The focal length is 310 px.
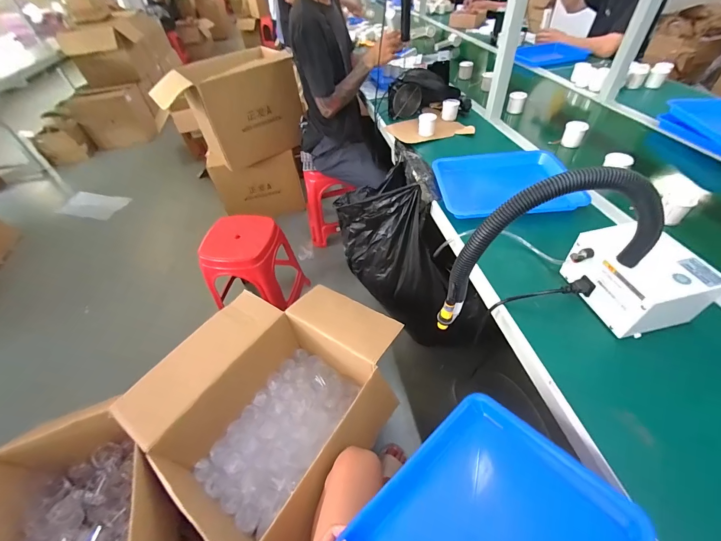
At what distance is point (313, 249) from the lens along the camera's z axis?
1.74 meters

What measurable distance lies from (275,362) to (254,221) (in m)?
0.55

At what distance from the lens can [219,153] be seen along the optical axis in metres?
1.63

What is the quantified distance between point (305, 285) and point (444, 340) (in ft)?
2.23

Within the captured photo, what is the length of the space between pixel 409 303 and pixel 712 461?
0.80 metres

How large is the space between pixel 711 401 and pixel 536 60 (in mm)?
1785

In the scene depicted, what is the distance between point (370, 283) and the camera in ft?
3.85

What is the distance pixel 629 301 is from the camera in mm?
480

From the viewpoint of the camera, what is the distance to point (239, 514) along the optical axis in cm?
82.1

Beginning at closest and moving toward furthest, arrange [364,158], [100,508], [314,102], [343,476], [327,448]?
[343,476]
[327,448]
[100,508]
[314,102]
[364,158]

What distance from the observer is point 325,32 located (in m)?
1.13

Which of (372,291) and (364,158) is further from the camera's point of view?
(364,158)

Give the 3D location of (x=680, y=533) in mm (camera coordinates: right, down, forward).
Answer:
(424, 350, 412)

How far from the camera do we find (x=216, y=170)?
5.358 feet

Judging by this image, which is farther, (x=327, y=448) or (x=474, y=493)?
(x=327, y=448)

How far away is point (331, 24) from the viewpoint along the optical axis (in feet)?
3.82

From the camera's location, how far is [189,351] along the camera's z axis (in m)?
0.89

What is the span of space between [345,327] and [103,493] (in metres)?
0.76

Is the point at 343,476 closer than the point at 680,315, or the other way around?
the point at 680,315

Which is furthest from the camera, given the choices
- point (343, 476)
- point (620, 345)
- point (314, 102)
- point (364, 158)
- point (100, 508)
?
point (364, 158)

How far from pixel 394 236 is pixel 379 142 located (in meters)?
0.49

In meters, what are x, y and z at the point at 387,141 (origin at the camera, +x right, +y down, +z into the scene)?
(0.099, -0.473, 1.135)

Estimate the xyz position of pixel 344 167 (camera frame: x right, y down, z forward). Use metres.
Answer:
(-0.075, -0.492, 1.477)
